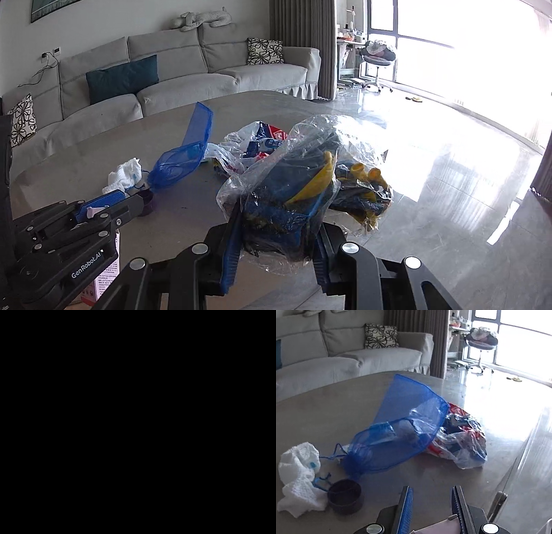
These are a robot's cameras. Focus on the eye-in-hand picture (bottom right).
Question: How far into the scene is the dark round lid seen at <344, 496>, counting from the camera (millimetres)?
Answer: The camera is 215 mm from the dark round lid seen at <344, 496>.

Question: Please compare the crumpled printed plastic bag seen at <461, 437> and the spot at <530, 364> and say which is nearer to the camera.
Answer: That would be the crumpled printed plastic bag seen at <461, 437>.

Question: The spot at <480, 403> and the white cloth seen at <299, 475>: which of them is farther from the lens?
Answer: The spot at <480, 403> sits farther back.

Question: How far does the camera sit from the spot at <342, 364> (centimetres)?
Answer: The depth is 135.7 cm.

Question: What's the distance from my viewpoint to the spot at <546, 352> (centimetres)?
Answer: The camera is 284.8 cm from the spot at <546, 352>.

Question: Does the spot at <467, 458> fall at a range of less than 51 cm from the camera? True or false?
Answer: true

